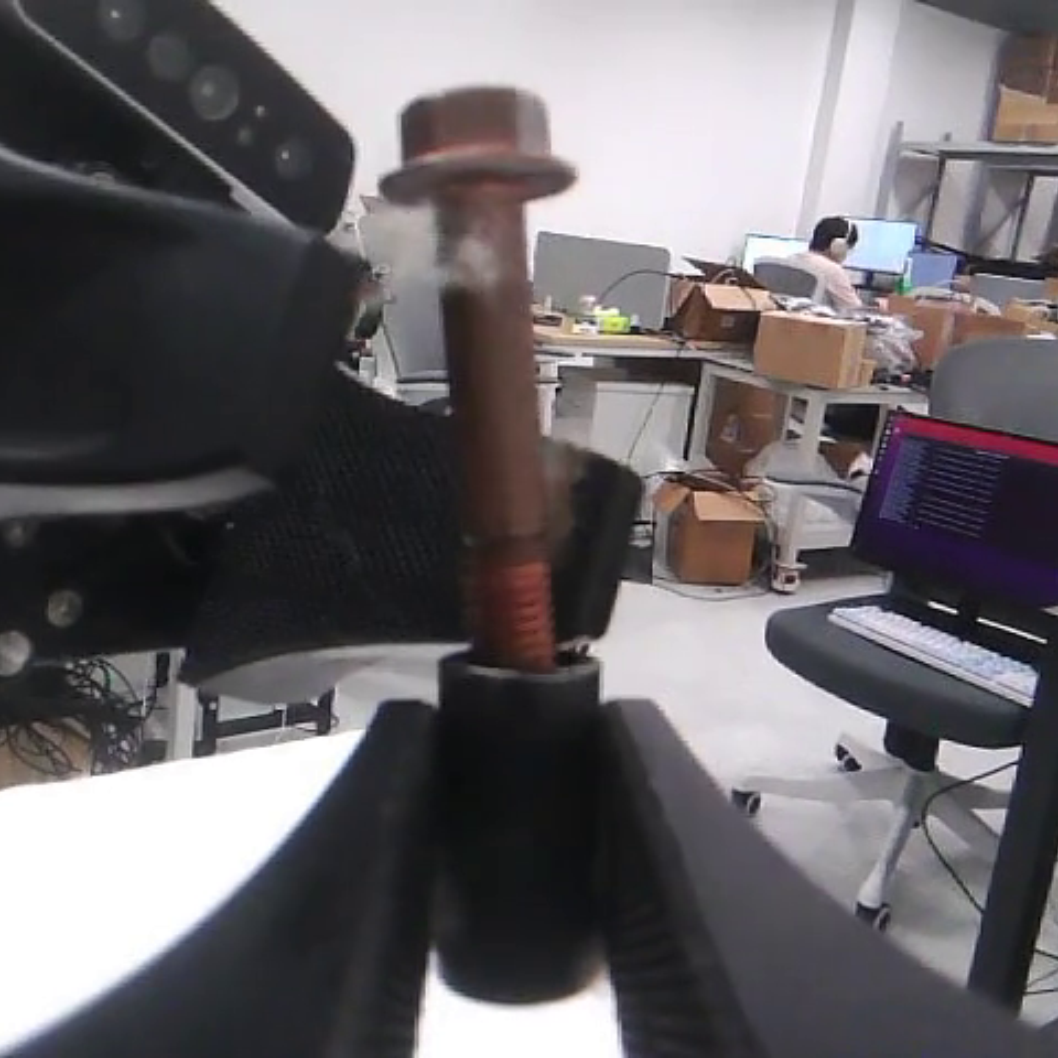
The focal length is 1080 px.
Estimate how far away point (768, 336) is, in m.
3.240
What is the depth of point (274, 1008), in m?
0.063
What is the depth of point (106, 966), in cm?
53.4
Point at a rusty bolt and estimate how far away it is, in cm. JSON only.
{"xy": [483, 375], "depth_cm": 10.6}
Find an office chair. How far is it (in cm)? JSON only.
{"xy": [891, 675], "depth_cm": 172.7}
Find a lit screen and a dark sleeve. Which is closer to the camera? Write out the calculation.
Lit screen: pixel (988, 521), depth ≈ 186.9 cm
Dark sleeve: pixel (516, 825), depth ≈ 10.5 cm
Compare the depths: 10.5 < 186.9
Answer: dark sleeve
